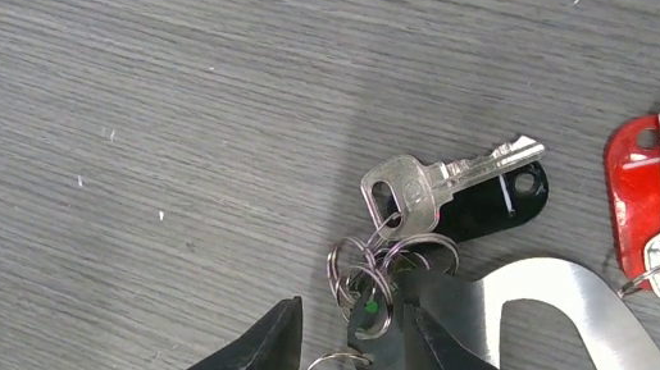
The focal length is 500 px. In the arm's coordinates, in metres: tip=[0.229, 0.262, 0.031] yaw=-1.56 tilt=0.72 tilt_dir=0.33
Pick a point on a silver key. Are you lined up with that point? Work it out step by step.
Silver key: at (422, 187)
Going straight down, the gripper lands at: (360, 306)
Offset right in the image ≈ 0.018 m
Offset up in the image ≈ 0.038 m
Image right, in the arm's axes = (cos(yaw), sin(yaw)) = (cos(-1.56), sin(-1.56)) = (0.011, -1.000)
Image up, in the arm's axes = (-sin(yaw), cos(yaw)) = (1.000, 0.011)
Move = offset right × image right + offset up × image up = 0.018 × (0.011, -1.000) + 0.038 × (1.000, 0.011) = (0.038, -0.018) m
New position = tip + move = (0.229, 0.262) + (0.038, -0.018) = (0.267, 0.244) m
Length of the move = √(0.038² + (-0.018)²) = 0.042 m
Lined up (within 0.02 m)? 0.042 ≥ 0.02, so no
